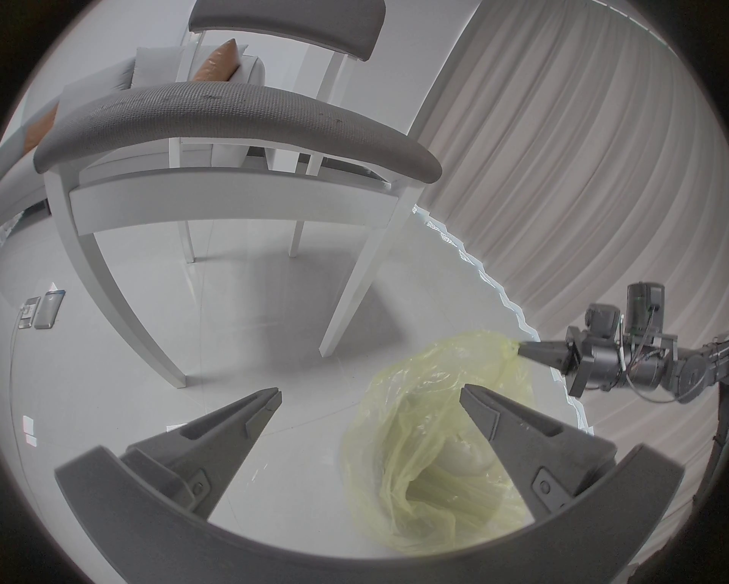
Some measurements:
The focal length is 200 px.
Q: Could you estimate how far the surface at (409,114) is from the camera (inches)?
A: ~55.5 inches
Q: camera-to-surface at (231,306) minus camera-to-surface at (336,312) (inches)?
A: ~3.2 inches
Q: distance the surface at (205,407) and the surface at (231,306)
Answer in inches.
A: ~9.8 inches
